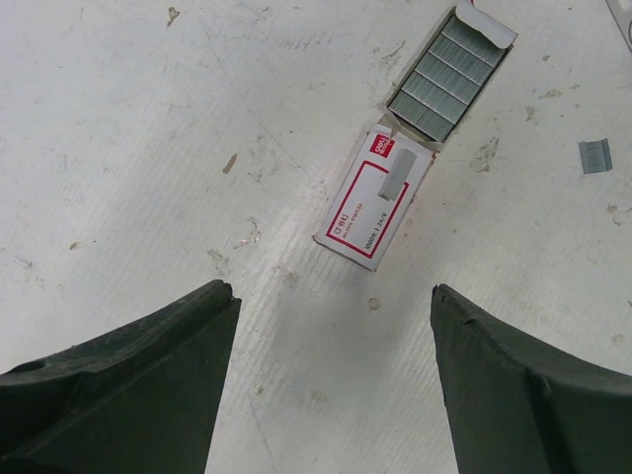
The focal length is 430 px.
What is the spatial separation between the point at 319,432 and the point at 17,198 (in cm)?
21.1

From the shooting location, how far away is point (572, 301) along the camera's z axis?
0.219m

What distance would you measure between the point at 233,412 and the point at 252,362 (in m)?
0.028

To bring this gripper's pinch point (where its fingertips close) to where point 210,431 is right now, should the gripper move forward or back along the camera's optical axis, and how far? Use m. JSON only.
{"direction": "back", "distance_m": 0.022}

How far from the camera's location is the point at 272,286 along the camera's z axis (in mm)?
233

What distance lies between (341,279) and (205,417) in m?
0.122

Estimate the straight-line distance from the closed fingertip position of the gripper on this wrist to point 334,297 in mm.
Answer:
82

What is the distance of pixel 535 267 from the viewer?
22.2 cm

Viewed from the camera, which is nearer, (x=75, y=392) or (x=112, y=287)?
(x=75, y=392)

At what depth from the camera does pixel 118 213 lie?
0.243 metres

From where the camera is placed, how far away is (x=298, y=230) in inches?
9.22

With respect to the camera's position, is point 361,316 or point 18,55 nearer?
point 361,316

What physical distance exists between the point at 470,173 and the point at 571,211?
0.059 metres

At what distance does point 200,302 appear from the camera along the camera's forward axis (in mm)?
120

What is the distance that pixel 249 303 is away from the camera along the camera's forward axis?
234 mm

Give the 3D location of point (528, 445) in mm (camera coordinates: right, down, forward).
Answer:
(34, 33, 65)

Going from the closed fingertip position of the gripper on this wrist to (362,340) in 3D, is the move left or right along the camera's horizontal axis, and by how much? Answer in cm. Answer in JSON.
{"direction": "right", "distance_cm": 2.0}

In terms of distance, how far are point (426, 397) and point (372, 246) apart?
87mm

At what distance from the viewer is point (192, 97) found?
244mm

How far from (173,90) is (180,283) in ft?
0.355

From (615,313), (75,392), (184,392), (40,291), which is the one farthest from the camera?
(40,291)

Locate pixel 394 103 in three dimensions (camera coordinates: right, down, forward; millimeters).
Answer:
(42, -71, 227)

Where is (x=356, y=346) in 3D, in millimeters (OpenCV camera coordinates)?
(22, 58, 228)

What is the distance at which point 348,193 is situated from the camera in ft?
0.697

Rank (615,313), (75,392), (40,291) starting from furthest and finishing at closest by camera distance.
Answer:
(40,291) > (615,313) > (75,392)

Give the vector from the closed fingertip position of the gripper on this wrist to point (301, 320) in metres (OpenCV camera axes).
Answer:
(-0.013, 0.026, 0.082)
